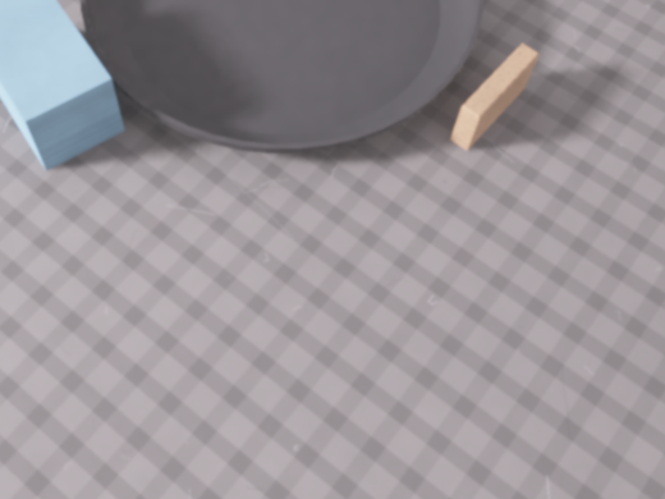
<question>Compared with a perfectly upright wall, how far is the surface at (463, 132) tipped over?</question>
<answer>around 0 degrees</answer>
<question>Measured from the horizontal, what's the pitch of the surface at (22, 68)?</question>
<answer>around 0 degrees</answer>
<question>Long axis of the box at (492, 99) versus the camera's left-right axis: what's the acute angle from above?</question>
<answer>around 50 degrees</answer>
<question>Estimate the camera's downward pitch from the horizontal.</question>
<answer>around 63 degrees</answer>
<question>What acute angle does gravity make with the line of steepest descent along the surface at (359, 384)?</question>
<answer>around 90 degrees</answer>
